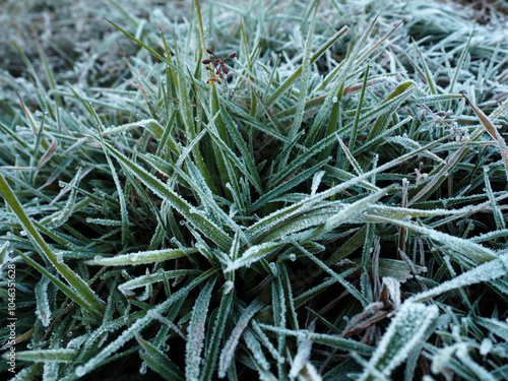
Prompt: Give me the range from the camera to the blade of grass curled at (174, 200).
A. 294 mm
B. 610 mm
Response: A

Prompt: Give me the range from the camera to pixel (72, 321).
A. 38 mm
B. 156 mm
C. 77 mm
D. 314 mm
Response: D

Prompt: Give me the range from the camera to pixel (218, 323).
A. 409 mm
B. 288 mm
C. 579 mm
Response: B

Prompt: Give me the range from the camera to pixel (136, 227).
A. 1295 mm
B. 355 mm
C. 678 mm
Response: B

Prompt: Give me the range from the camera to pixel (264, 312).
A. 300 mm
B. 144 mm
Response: A

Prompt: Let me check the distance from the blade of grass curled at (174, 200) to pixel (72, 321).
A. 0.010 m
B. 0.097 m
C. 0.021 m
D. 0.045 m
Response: B

